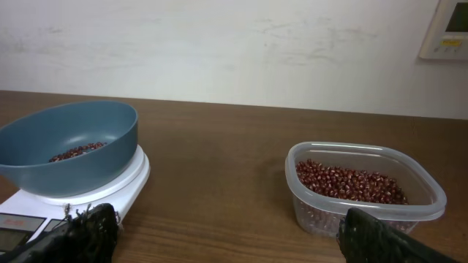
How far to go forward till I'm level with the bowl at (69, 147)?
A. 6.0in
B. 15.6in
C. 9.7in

C

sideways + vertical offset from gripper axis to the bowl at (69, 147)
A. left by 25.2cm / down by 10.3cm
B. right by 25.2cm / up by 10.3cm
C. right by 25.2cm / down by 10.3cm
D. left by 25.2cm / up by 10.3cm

A

